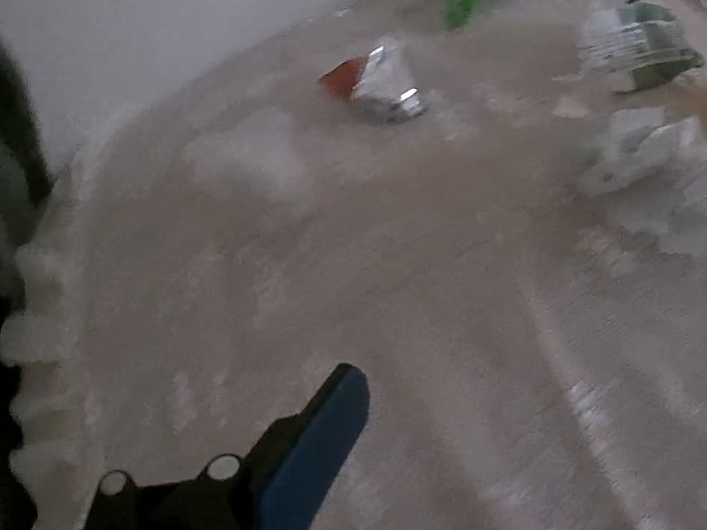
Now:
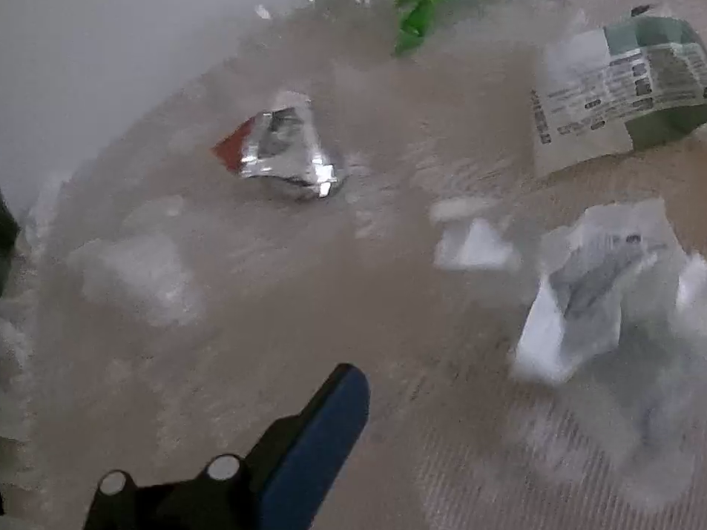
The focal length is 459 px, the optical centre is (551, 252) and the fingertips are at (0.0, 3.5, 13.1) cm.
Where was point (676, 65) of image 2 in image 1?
[662, 35]
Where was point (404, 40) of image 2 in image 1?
[456, 18]
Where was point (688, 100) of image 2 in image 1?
[671, 57]
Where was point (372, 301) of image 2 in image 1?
[464, 178]
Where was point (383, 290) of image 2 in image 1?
[472, 171]
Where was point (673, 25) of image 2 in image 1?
[659, 10]
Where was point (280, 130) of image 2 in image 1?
[386, 64]
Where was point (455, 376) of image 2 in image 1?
[535, 216]
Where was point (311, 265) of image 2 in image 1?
[409, 159]
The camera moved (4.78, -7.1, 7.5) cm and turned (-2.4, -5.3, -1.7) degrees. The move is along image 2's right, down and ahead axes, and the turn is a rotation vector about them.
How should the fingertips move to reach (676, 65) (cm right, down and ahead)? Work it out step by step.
Same point in image 1: (662, 35)
Lens distortion: too large to triangulate
Depth by eye ≈ 18.8 cm
Right of the camera ≈ 5.6 cm
Down from the camera ≈ -8.4 cm
Offset = (right, down, depth) − fingertips = (5.6, -8.4, 18.8) − (0.0, 3.5, 13.1) = (5.6, -11.9, 5.7) cm
Between the fingers? no
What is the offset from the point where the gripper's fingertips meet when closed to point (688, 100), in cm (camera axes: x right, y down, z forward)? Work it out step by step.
Same point in image 1: (671, 57)
Lens distortion: too large to triangulate
Depth by eye ≈ 19.4 cm
Right of the camera ≈ 6.2 cm
Down from the camera ≈ -6.9 cm
Offset = (right, down, depth) − fingertips = (6.2, -6.9, 19.4) − (0.0, 3.5, 13.1) = (6.2, -10.4, 6.3) cm
Between the fingers? no
